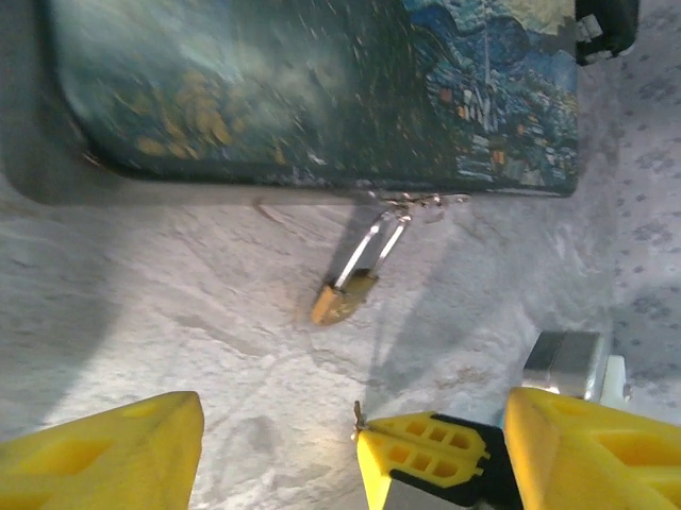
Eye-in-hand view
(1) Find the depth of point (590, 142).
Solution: 49.9 centimetres
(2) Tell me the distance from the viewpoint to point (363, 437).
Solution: 17.8 centimetres
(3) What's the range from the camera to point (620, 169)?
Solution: 59.6 centimetres
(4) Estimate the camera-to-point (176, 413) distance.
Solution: 7.9 centimetres
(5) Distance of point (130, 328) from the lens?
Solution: 14.9 centimetres
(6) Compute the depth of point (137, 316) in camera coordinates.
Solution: 15.0 centimetres
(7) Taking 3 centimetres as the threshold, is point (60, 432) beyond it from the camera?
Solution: Yes
